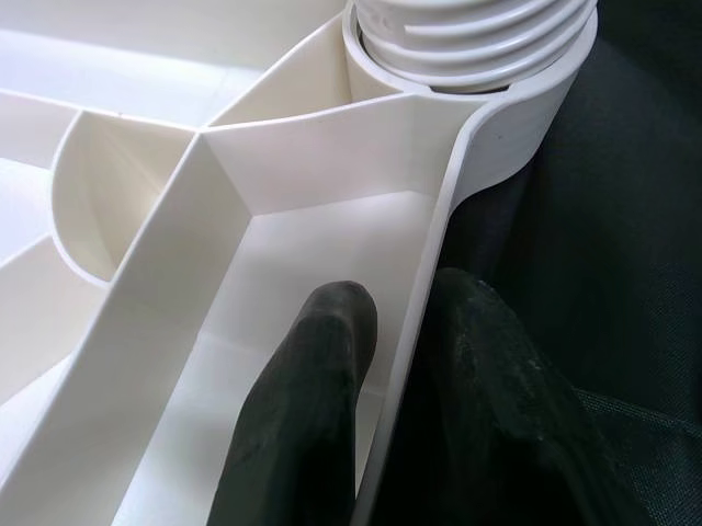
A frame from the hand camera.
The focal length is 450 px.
**What's the distance to point [77, 242] from the camera position in cm?**
12 cm

**Guess how far point [278, 239] is from the lens. Answer in cm.**
14 cm

**What distance is point [487, 170] from the camera at in cm?**
11 cm

